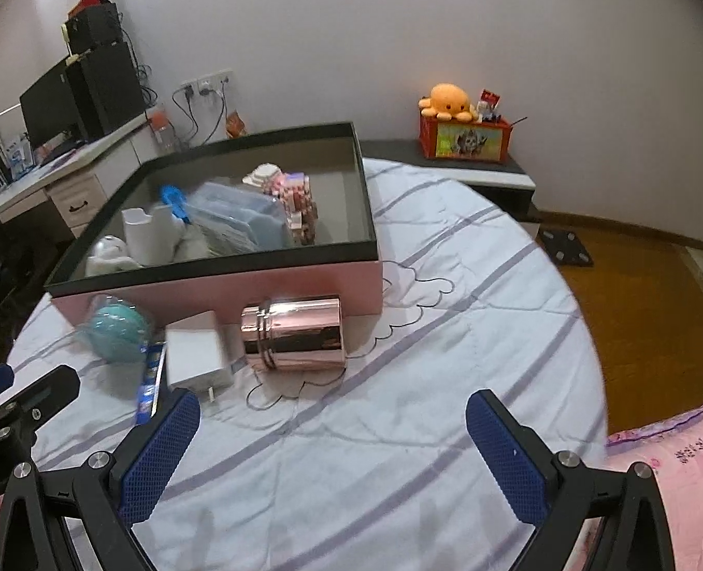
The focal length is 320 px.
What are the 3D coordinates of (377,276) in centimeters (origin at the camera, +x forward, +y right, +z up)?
(18.8, 1.5, 0.5)

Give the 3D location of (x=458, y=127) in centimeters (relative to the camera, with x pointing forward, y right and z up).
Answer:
(97.8, 37.8, 55.3)

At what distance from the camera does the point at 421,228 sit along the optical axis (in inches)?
10.66

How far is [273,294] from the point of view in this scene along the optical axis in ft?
0.636

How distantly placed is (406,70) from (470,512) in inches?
51.40

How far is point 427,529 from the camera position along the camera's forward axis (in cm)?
11.5

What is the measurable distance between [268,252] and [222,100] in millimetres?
1274

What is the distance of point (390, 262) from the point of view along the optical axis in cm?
24.4

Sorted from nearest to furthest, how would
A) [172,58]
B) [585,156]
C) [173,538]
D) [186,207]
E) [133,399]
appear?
1. [173,538]
2. [133,399]
3. [186,207]
4. [172,58]
5. [585,156]

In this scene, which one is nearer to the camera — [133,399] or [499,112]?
[133,399]

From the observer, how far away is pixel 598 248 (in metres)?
1.317

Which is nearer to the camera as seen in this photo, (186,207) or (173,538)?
(173,538)

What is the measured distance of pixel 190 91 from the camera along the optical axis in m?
1.039

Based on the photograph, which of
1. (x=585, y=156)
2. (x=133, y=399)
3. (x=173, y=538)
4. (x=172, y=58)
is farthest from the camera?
(x=585, y=156)

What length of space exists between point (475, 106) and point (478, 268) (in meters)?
1.186

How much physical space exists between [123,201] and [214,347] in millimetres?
255

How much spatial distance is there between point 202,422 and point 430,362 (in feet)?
0.460

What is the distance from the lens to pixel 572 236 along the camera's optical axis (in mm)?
1354

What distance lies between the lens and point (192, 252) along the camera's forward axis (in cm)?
26.8

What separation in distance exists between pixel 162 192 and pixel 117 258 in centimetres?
15.9

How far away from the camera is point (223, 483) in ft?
0.443

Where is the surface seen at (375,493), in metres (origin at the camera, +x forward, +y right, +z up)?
(0.131, 0.013, -0.100)

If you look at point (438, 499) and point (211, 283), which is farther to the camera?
point (211, 283)
